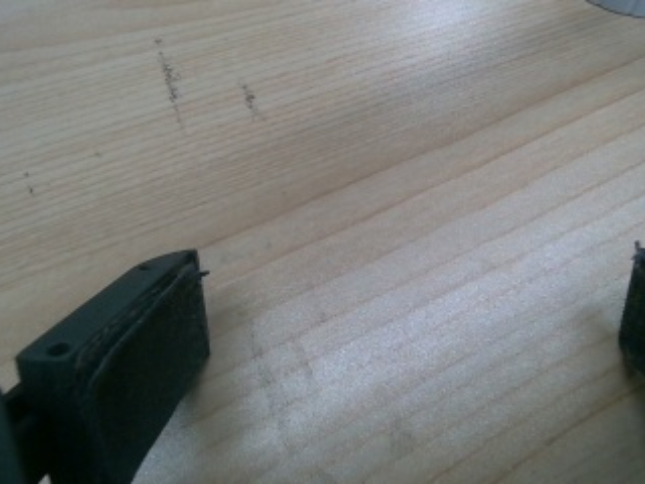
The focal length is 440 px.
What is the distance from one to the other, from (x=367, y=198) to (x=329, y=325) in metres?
0.035

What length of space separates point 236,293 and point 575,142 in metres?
0.100

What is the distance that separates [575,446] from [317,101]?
4.33 inches

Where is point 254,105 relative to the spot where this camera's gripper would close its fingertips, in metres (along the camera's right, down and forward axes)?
(-0.041, -0.048, 0.022)

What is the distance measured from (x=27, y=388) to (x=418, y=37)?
0.449ft

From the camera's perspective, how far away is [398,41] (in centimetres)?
14.1

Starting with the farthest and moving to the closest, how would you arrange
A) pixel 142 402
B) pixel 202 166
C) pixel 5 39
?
1. pixel 5 39
2. pixel 202 166
3. pixel 142 402

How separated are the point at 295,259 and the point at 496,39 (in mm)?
99

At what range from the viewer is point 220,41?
14.8 cm

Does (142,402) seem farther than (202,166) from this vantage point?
No

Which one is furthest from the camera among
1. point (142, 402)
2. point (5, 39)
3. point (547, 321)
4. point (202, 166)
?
point (5, 39)

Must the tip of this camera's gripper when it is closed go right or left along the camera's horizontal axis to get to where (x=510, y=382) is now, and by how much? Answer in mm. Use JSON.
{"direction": "right", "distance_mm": 20}

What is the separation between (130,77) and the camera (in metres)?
0.144

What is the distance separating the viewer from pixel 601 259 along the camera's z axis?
0.330 feet

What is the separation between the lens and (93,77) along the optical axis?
145 millimetres

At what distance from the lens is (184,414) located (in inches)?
3.78

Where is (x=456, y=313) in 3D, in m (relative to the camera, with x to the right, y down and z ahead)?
(0.031, 0.017, 0.099)

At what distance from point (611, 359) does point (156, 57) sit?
0.156 m

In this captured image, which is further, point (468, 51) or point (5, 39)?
point (5, 39)

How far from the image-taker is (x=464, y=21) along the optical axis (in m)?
0.142

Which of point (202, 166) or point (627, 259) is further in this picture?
point (202, 166)

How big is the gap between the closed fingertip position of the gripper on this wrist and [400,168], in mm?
28

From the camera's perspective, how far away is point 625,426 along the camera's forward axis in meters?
0.084

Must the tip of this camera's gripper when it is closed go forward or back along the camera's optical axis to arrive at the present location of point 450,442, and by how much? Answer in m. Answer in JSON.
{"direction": "back", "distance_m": 0.025}

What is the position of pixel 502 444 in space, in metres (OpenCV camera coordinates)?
(0.037, 0.041, 0.086)

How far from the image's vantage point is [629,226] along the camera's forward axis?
0.339 ft

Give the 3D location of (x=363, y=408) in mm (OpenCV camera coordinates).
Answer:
(9, 35, 92)
